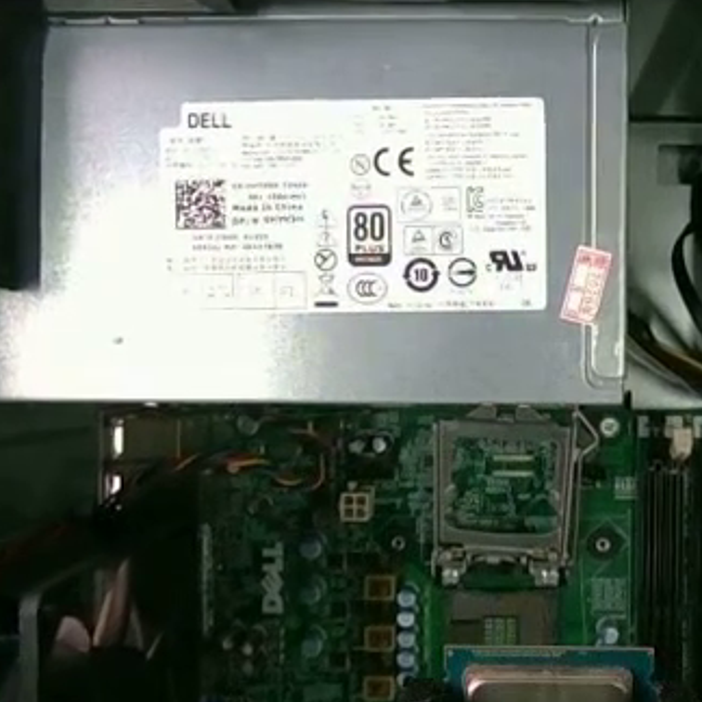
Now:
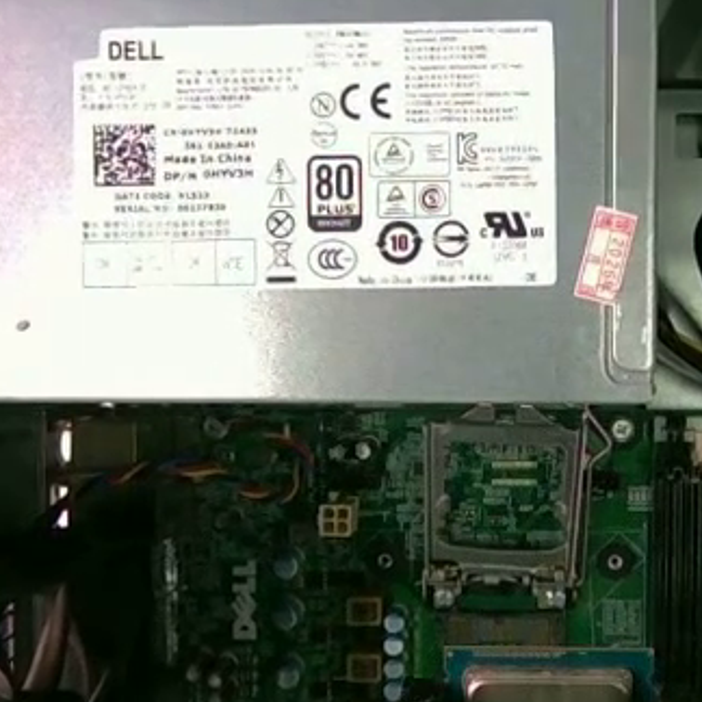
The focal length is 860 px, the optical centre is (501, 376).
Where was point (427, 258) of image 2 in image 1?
[443, 288]
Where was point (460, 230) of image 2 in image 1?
[469, 265]
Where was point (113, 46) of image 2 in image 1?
[192, 117]
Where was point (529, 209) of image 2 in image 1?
[525, 248]
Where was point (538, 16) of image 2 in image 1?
[532, 93]
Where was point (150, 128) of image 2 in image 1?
[221, 183]
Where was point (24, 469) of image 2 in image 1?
[86, 459]
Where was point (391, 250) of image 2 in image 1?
[414, 281]
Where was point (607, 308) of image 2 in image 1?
[587, 328]
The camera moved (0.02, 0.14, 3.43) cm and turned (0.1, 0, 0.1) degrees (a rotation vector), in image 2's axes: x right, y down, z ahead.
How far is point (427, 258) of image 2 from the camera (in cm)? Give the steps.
In image 1: (443, 288)
Lens distortion: small
Corrected for the turn = (443, 288) rotated by (-0.1, 0, -0.1) degrees = (443, 290)
Shift in y = 290 - 258 = 32 px
Pixels from centre = 290 - 376 = -86 px
Depth = (focal length * move down - pixels from centre * move ahead) / shift = (860 * 0.14 - (-86) * 3.43) / 32 = (120.4 - (-294.98)) / 32 = 415.38 / 32 = 13.0 cm
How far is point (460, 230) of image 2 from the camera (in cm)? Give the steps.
In image 1: (469, 265)
Lens distortion: small
Corrected for the turn = (469, 265) rotated by (-0.1, 0, -0.1) degrees = (469, 267)
Shift in y = 267 - 230 = 37 px
Pixels from centre = 267 - 376 = -109 px
Depth = (focal length * move down - pixels from centre * move ahead) / shift = (860 * 0.14 - (-109) * 3.43) / 37 = (120.4 - (-373.87)) / 37 = 494.27 / 37 = 13.4 cm
